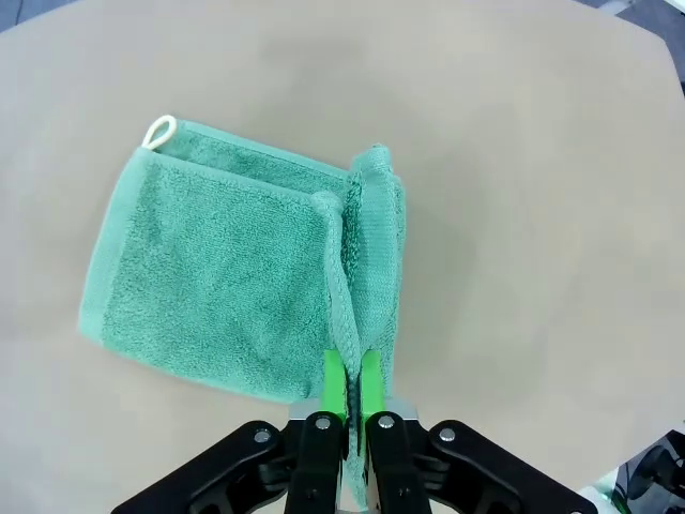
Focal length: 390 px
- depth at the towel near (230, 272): 26 cm
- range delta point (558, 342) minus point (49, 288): 8 cm
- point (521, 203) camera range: 31 cm
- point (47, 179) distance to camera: 24 cm
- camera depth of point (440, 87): 30 cm
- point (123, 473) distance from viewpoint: 26 cm
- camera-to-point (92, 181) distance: 25 cm
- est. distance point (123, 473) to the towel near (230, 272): 21 cm
